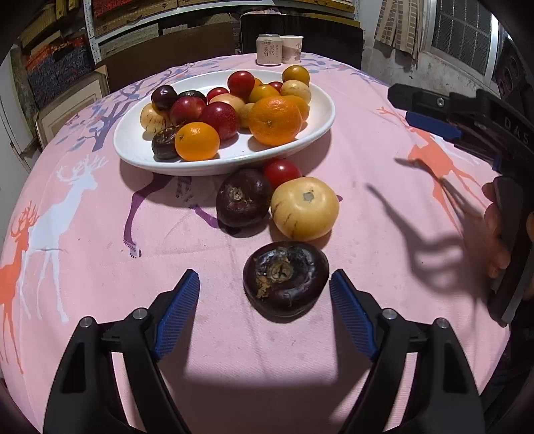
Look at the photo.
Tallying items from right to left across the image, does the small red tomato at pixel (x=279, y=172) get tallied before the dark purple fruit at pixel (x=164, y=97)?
Yes.
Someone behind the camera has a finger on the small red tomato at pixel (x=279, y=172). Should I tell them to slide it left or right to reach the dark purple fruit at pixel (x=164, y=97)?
Left.
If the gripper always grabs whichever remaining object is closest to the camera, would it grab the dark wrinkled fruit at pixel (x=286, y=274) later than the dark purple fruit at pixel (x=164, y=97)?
No.
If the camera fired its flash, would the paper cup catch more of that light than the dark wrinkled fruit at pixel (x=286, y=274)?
No.
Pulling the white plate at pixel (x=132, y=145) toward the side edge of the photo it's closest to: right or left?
Left.
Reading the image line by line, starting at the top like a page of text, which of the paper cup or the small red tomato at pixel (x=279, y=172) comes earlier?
The paper cup.
